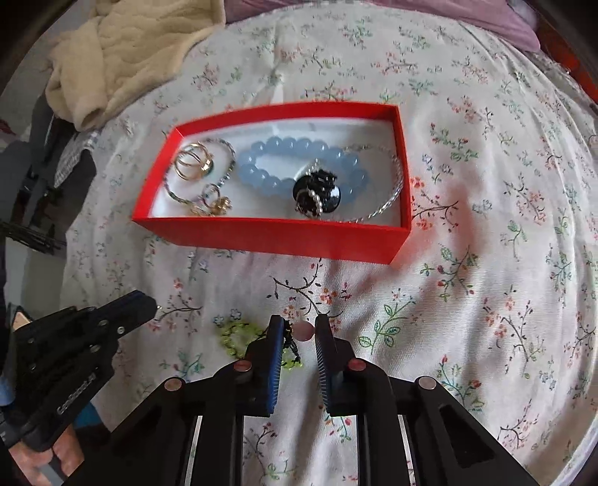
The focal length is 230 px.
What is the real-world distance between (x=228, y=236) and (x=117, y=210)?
227 millimetres

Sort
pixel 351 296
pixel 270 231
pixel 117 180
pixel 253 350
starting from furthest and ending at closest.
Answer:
pixel 117 180 → pixel 351 296 → pixel 270 231 → pixel 253 350

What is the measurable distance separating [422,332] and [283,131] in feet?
0.544

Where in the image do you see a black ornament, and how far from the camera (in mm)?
[318, 192], 106 mm

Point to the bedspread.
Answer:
(486, 261)

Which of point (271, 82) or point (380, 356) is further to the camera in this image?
point (271, 82)

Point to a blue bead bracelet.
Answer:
[299, 148]

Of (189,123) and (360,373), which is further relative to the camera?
(189,123)

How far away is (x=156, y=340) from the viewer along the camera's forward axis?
0.165 metres

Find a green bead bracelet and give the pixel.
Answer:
(235, 338)

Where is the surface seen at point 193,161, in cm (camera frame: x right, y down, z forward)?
(-8.5, -8.1, 15.6)

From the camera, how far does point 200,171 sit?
147 mm

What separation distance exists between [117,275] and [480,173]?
1.229ft

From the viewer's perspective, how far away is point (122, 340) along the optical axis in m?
0.178

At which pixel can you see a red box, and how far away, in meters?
[261, 233], 0.127 meters

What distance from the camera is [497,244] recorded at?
121 mm

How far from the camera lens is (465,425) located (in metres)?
0.043

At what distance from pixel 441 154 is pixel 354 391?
7.57 inches

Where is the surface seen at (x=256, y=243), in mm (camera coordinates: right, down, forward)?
(-28, -13, 146)

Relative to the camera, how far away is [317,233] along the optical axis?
0.114m

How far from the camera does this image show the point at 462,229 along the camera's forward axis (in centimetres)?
13.6

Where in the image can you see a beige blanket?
[123, 56]

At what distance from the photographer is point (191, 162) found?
155 mm
